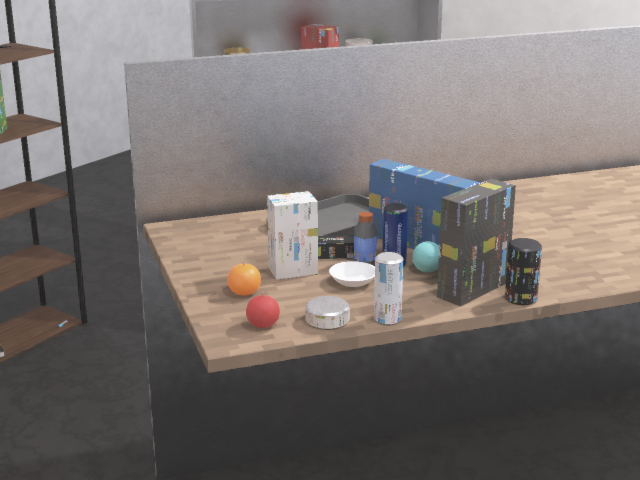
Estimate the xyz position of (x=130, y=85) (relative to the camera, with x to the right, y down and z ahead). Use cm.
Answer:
(-43.7, -35.7, 236.5)

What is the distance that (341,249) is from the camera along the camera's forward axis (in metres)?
2.26

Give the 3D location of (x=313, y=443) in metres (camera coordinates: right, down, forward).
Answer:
(-0.018, 0.576, 2.898)

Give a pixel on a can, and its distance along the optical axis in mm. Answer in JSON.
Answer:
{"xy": [523, 271], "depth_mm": 2017}

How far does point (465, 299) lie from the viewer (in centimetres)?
204.8

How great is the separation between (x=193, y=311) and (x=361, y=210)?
657 millimetres

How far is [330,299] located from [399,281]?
0.481ft

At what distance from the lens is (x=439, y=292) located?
2.07m

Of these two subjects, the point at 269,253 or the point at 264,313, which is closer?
the point at 264,313

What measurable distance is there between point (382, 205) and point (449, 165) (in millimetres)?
439

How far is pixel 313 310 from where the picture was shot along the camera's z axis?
1.95m

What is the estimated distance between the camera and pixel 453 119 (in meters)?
2.67

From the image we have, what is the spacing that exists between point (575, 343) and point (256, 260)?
1244 millimetres

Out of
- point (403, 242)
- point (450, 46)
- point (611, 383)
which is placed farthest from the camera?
point (611, 383)

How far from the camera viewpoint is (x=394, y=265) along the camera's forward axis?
6.296ft

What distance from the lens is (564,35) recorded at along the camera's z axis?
2.68 m

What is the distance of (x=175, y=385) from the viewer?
8.821 ft

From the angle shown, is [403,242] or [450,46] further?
[450,46]
